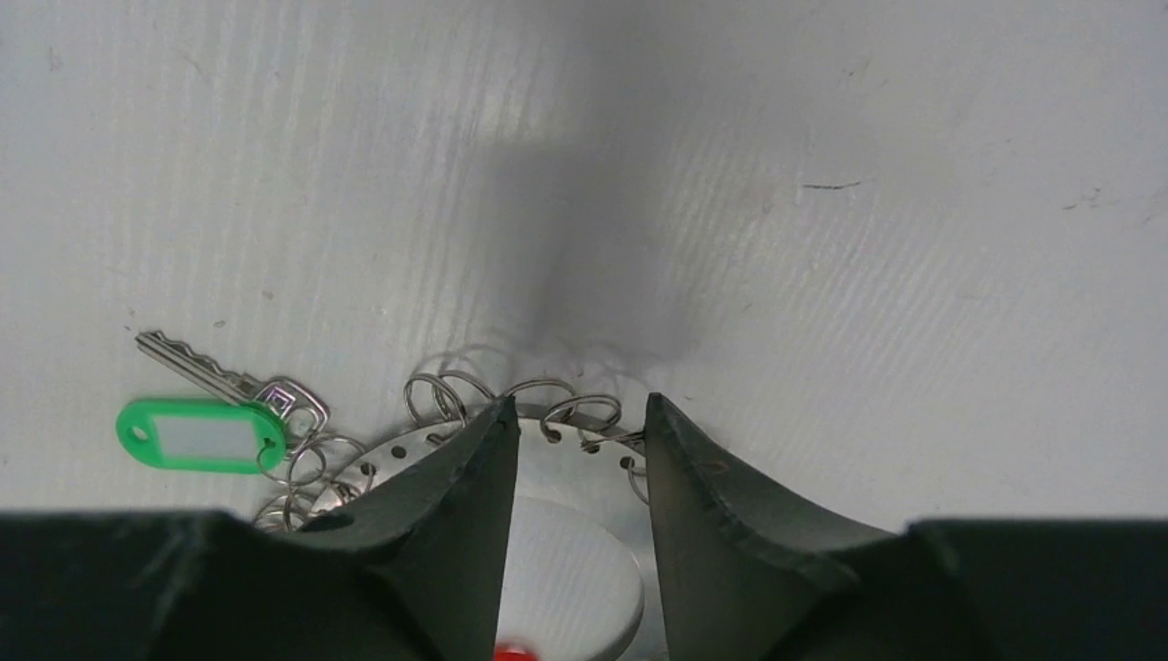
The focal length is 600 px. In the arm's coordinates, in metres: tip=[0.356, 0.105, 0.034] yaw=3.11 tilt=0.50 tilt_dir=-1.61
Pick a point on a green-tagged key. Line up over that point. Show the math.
Green-tagged key: pixel (183, 434)
Spot straight below the gripper: (580, 375)
Error right in the image ≈ -0.115 m
Error up in the image ≈ -0.017 m
Image right, in the arm's axes = (cos(yaw), sin(yaw)) = (cos(3.11), sin(3.11)) = (-1.000, 0.032)
Image up, in the arm's axes = (-sin(yaw), cos(yaw)) = (-0.032, -1.000)
Move = error right × image right + error up × image up = -0.115 × (-1.000, 0.032) + (-0.017) × (-0.032, -1.000) = (0.116, 0.013) m
Target = tip + move = (0.356, 0.105) + (0.116, 0.013) = (0.472, 0.118) m
Distance to move = √(0.116² + 0.013²) = 0.117 m
Lined up already (within 0.02 m)? 0.117 ≥ 0.02, so no
